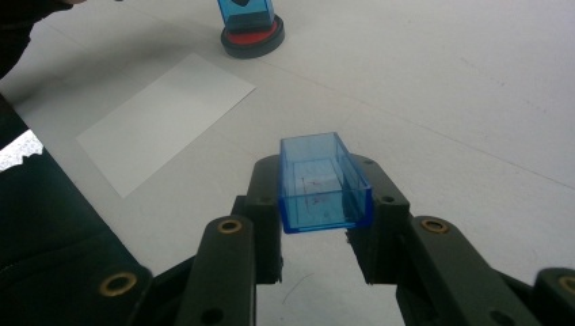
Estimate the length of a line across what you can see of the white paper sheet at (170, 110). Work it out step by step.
True span ≈ 14.5 cm
Edges: (99, 169), (221, 70)
Span in the image = √((221 - 99)² + (169 - 70)²) = 157 px
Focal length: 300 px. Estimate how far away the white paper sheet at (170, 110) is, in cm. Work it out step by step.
Distance = focal length · true span / span in the image = 300 · 14.5 / 157 = 27.7 cm
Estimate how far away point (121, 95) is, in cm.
30.6
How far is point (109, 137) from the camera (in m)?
0.273
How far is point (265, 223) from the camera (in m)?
0.077
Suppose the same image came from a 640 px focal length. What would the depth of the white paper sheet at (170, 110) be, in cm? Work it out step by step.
Distance = focal length · true span / span in the image = 640 · 14.5 / 157 = 59.1 cm
